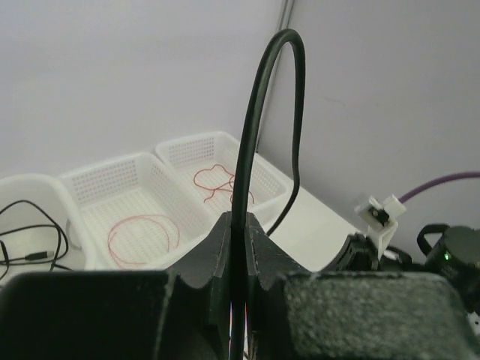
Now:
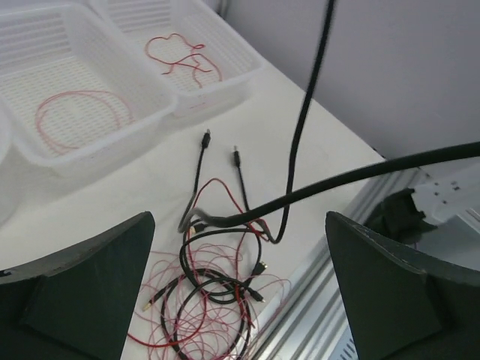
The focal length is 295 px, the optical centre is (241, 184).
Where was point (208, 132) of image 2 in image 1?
hidden
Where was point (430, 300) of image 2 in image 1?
on the gripper
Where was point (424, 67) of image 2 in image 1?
[431, 187]
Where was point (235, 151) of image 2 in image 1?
hidden
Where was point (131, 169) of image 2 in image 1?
hidden
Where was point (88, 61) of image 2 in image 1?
[150, 191]
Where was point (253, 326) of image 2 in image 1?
out of view
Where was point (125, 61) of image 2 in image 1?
[178, 193]
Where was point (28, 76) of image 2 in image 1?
[106, 205]
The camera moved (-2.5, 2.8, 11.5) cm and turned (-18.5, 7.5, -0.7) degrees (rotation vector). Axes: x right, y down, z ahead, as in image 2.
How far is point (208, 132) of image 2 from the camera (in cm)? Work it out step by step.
Match in image 1: hidden, so can't triangulate
Depth by eye ~ 64.3 cm
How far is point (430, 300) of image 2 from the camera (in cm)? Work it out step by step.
Match in image 1: it moves with the camera, so can't triangulate
Depth by eye ~ 6.7 cm
